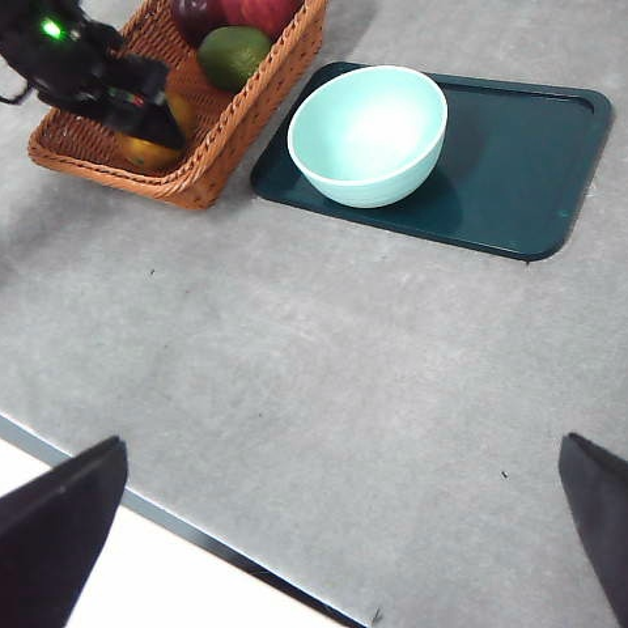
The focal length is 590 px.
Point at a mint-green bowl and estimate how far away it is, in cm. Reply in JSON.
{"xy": [368, 131], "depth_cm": 49.2}
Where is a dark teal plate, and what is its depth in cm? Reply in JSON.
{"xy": [505, 189], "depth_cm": 44.5}
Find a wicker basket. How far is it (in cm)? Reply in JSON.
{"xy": [72, 144], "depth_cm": 54.7}
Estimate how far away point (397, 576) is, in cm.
33.5
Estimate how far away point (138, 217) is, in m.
0.530
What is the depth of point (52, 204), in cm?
56.7
